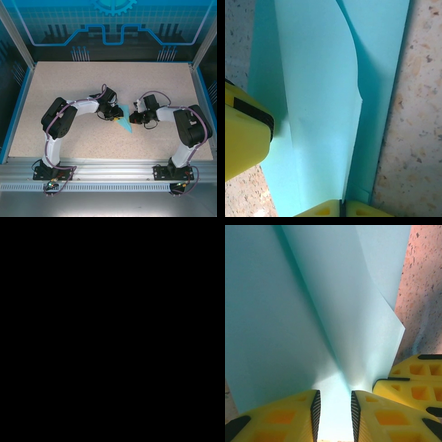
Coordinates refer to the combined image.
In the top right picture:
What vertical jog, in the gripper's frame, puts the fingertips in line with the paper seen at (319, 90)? 4.3 cm up.
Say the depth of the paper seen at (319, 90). That's 9.8 cm.
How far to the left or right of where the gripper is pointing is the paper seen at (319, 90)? Best guess: 1.0 cm left.
